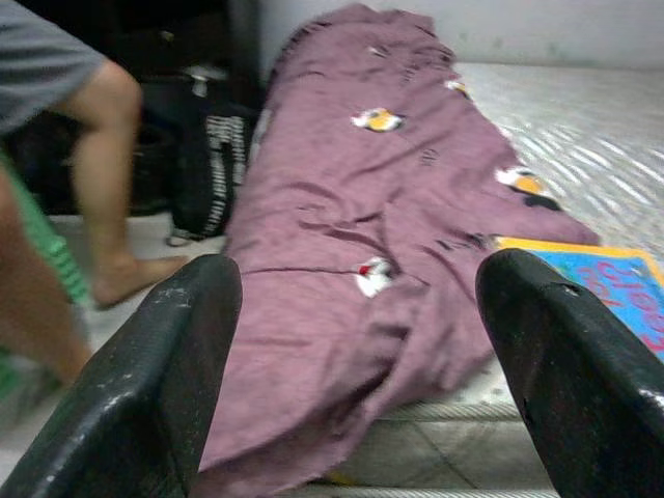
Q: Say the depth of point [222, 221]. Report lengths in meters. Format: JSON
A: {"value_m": 1.200}
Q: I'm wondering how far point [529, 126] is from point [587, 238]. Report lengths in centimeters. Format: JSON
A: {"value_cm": 51.0}
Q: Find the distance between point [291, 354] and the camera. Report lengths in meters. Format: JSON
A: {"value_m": 0.337}
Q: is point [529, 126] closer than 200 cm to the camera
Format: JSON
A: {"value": true}
